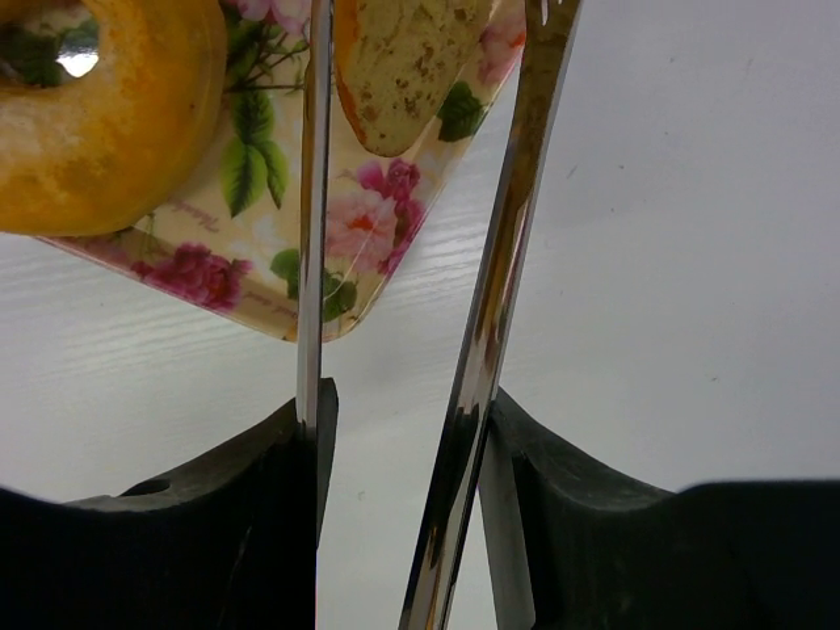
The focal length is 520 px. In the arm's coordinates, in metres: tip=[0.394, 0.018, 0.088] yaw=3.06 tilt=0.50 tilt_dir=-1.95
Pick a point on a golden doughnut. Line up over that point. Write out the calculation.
Golden doughnut: pixel (97, 147)
Spot straight below the gripper: (385, 310)
Gap right in the picture ≈ -0.073 m
Gap up in the picture ≈ 0.066 m
Picture right, in the arm's axes = (cos(yaw), sin(yaw)) = (cos(3.06), sin(3.06)) = (-0.997, 0.082)
Picture up, in the arm's axes = (-sin(yaw), cos(yaw)) = (-0.082, -0.997)
Move = gap right · picture right + gap up · picture up = -0.073 · (-0.997, 0.082) + 0.066 · (-0.082, -0.997) = (0.067, -0.072) m
Target = tip + move = (0.394, 0.018) + (0.067, -0.072) = (0.461, -0.054) m
Length of the move = √(0.067² + (-0.072)²) = 0.098 m
Already lined up (within 0.02 m)? 0.098 ≥ 0.02, so no
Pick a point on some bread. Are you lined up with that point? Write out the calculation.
Bread: pixel (403, 51)
Spot straight below the gripper: (385, 310)
Gap right in the picture ≈ 0.005 m
Gap up in the picture ≈ 0.089 m
Picture right, in the arm's axes = (cos(yaw), sin(yaw)) = (cos(3.06), sin(3.06)) = (-0.997, 0.082)
Picture up, in the arm's axes = (-sin(yaw), cos(yaw)) = (-0.082, -0.997)
Move = gap right · picture right + gap up · picture up = 0.005 · (-0.997, 0.082) + 0.089 · (-0.082, -0.997) = (-0.012, -0.088) m
Target = tip + move = (0.394, 0.018) + (-0.012, -0.088) = (0.382, -0.070) m
Length of the move = √((-0.012)² + (-0.088)²) = 0.089 m
Lined up (within 0.02 m)? 0.089 ≥ 0.02, so no
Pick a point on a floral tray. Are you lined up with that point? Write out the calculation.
Floral tray: pixel (217, 248)
Spot straight below the gripper: (385, 310)
Gap right in the picture ≈ -0.059 m
Gap up in the picture ≈ 0.029 m
Picture right, in the arm's axes = (cos(yaw), sin(yaw)) = (cos(3.06), sin(3.06)) = (-0.997, 0.082)
Picture up, in the arm's axes = (-sin(yaw), cos(yaw)) = (-0.082, -0.997)
Move = gap right · picture right + gap up · picture up = -0.059 · (-0.997, 0.082) + 0.029 · (-0.082, -0.997) = (0.056, -0.034) m
Target = tip + move = (0.394, 0.018) + (0.056, -0.034) = (0.450, -0.016) m
Length of the move = √(0.056² + (-0.034)²) = 0.066 m
Lined up (within 0.02 m)? 0.066 ≥ 0.02, so no
